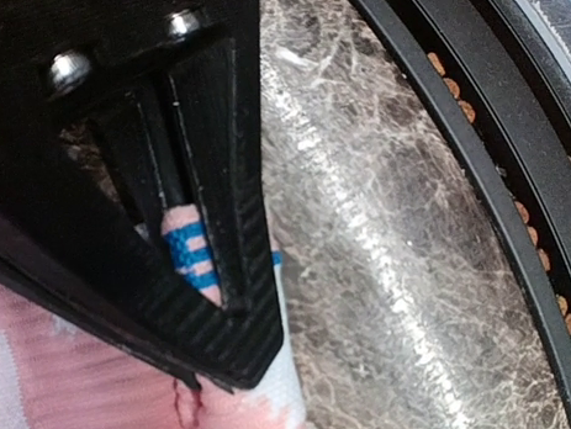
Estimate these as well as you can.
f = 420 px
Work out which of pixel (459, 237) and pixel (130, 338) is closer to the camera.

pixel (130, 338)

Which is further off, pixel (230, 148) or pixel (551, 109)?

pixel (551, 109)

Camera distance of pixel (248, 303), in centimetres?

about 7.4 cm

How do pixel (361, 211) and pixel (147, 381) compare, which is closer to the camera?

pixel (147, 381)

